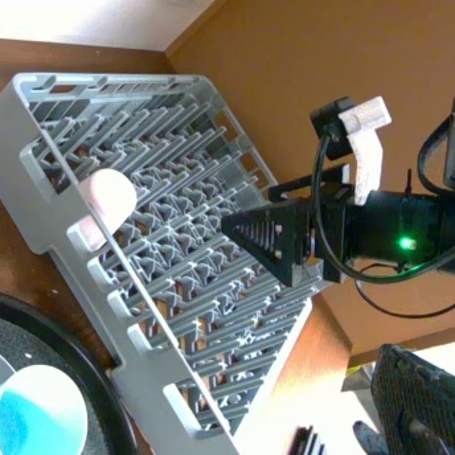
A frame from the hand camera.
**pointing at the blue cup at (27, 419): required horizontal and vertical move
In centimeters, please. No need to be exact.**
left 11 and down 23

